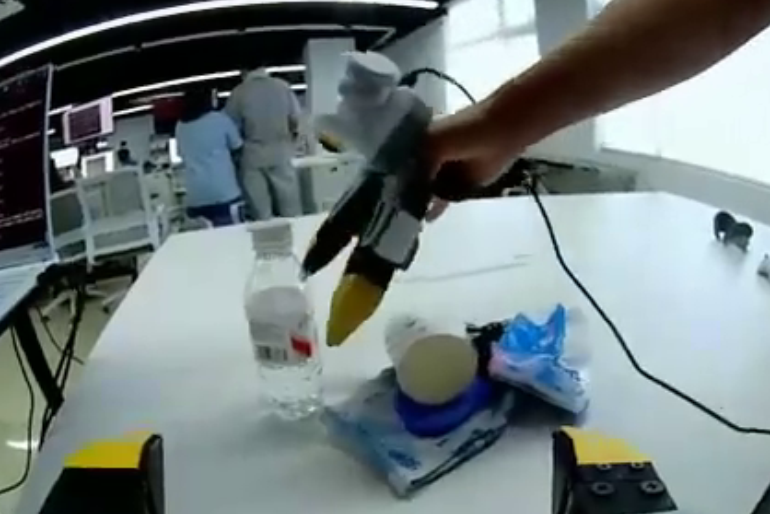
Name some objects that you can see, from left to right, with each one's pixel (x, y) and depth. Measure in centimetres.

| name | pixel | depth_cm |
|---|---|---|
| white office chair | [122, 218] | 217.4 |
| clear plastic water bottle | [279, 306] | 30.4 |
| beige round lid | [435, 369] | 31.7 |
| blue plastic snack bag | [533, 356] | 30.9 |

